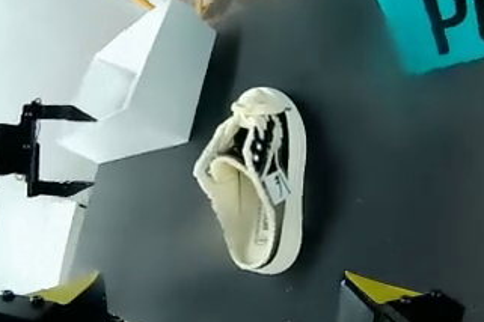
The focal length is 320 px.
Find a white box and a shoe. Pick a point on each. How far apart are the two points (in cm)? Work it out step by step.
White box: at (148, 82), depth ≈ 53.2 cm
Shoe: at (260, 179), depth ≈ 33.4 cm
Difference across the image ≈ 23.6 cm
Depth difference = 53.2 - 33.4 = 19.8 cm
Straight-line distance = √(difference across the image² + depth difference²) = √(23.6² + 19.8²) = 30.8 cm
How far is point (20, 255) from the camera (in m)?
1.330
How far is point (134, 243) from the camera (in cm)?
58.8
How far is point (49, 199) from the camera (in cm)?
146.9
